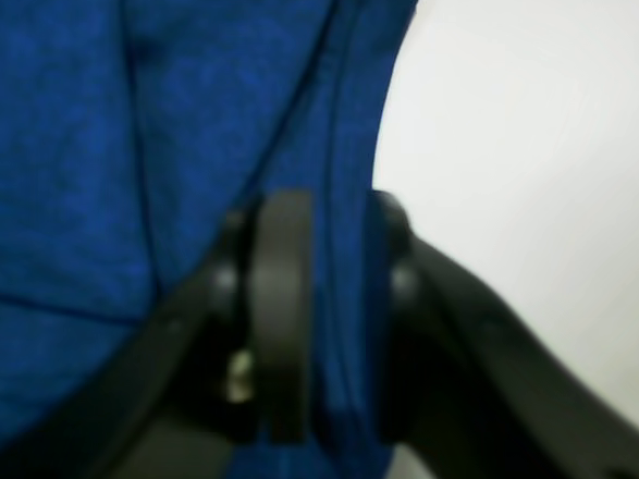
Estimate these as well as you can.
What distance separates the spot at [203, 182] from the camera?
172 millimeters.
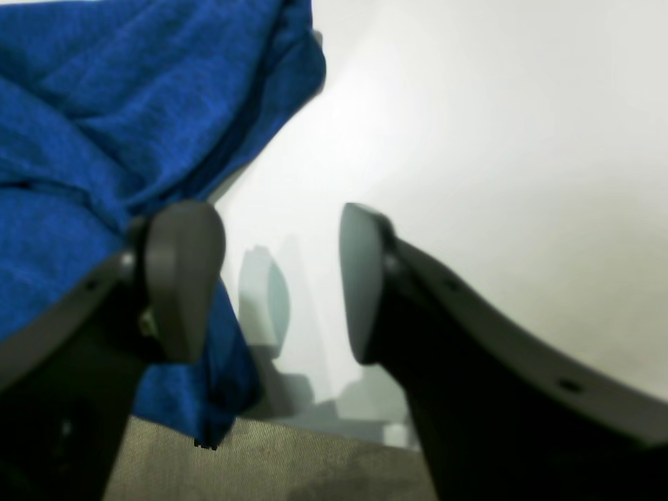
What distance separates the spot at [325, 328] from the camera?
166 millimeters.
